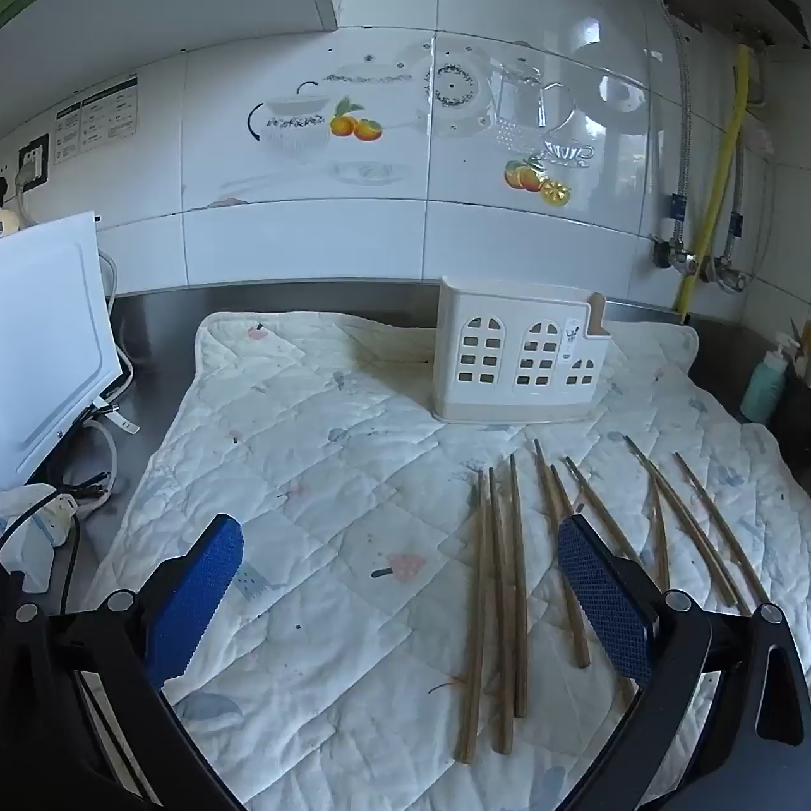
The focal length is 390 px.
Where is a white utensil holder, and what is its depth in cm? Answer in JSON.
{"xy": [520, 354], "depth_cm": 37.4}
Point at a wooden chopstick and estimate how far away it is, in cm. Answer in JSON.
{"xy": [516, 506], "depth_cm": 30.2}
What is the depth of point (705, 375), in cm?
57.7
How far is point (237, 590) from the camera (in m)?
0.222
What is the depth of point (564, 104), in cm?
37.1
